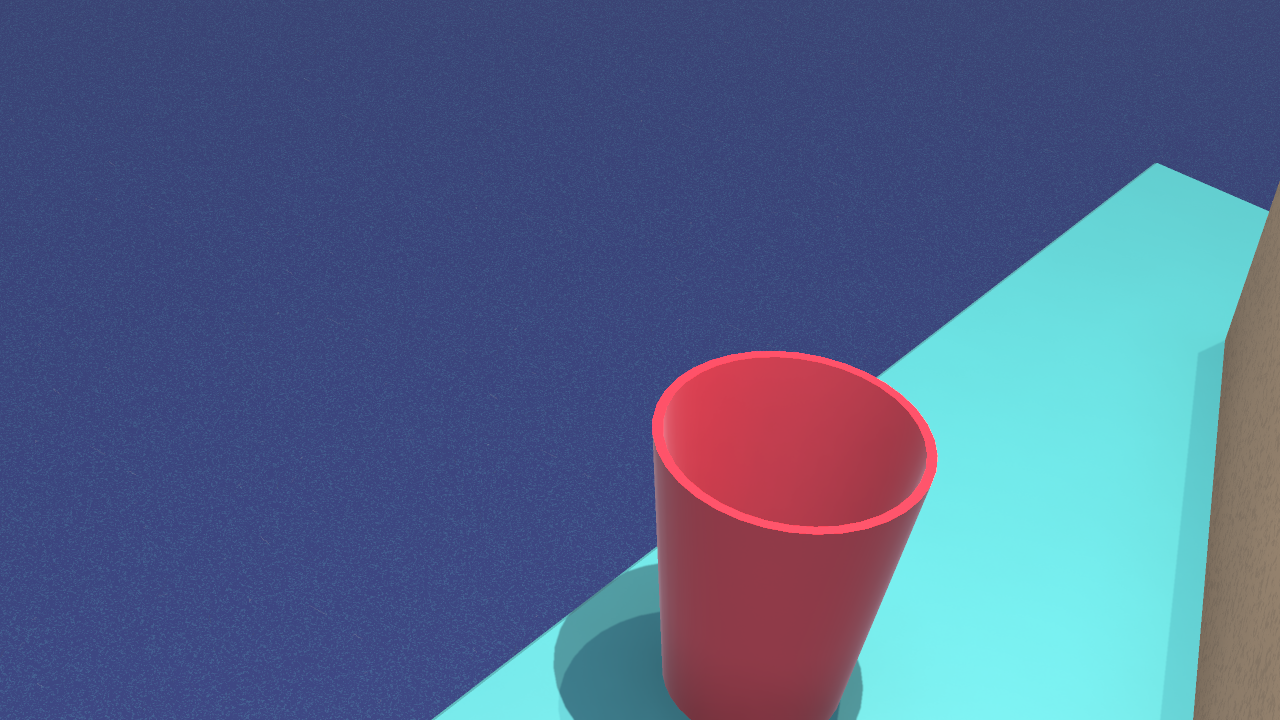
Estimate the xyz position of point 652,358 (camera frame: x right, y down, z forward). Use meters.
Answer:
(0.015, -0.002, 2.267)

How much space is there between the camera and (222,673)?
1.802 meters

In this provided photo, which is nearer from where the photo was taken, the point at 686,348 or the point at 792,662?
the point at 792,662

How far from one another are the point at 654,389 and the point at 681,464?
1.663 meters

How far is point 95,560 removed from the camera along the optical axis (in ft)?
6.262

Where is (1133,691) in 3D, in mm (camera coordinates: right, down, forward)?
(156, 105, 593)

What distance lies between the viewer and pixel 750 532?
19.63 inches

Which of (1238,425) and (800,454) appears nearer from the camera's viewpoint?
(800,454)

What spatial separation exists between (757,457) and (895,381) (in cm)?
15.4

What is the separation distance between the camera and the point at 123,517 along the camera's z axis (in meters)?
1.963

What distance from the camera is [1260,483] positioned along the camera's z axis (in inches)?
22.50

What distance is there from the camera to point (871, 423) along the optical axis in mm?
555

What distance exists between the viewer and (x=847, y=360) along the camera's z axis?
7.544 feet

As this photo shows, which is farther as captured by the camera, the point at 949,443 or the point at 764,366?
the point at 949,443

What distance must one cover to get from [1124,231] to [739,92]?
6.675 ft

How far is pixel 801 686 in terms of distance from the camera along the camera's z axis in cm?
54.4

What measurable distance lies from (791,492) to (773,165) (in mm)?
2106
